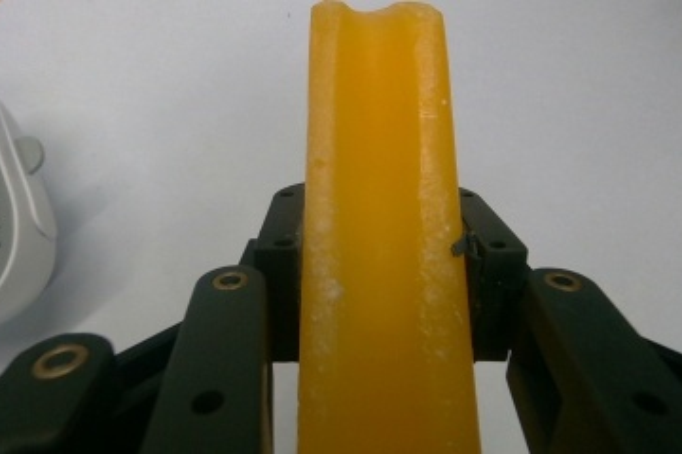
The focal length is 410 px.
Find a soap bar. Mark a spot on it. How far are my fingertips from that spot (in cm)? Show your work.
Where the fingertips would meet: at (365, 209), depth ≈ 10.8 cm
Soap bar: at (387, 383), depth ≈ 7.3 cm
Forward = object depth - fingertip depth = 7.3 - 10.8 = -3.5 cm
Right of the fingertips ≈ 0.3 cm
Down from the fingertips ≈ 3.2 cm
Total distance = √(forward² + right² + down²) = √((-3.5)² + 0.3² + 3.2²) = 4.8 cm
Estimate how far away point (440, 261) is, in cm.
8.0
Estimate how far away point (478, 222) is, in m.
0.089
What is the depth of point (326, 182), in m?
0.085
